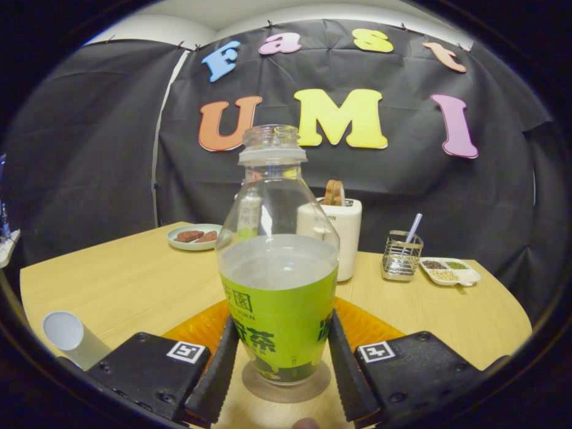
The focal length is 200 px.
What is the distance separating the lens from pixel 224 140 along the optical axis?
73.3 centimetres

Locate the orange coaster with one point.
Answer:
[373,328]

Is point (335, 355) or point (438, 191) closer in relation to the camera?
point (335, 355)

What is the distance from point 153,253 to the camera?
480mm

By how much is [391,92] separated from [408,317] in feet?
2.459

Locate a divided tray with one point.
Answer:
(451, 271)

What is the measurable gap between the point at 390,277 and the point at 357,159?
41.2 cm

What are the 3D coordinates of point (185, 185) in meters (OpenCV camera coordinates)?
(-0.461, -0.154, 0.816)

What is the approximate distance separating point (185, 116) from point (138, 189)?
49.4 cm

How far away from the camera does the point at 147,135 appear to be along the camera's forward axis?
78.9 centimetres

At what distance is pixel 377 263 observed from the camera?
1.494 ft

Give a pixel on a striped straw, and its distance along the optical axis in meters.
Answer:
[414, 226], 0.424 meters

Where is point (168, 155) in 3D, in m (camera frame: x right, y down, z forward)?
(-0.593, -0.346, 0.832)

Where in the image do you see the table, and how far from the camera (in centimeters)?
(132,282), 30.9 centimeters

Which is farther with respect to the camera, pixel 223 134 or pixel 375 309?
pixel 223 134

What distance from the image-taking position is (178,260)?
0.455 m

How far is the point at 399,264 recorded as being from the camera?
361mm

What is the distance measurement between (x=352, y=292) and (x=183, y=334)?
12.90 inches

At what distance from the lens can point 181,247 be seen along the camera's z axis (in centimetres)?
50.7

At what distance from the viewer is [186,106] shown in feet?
2.567

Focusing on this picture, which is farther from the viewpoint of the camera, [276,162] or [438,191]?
[438,191]
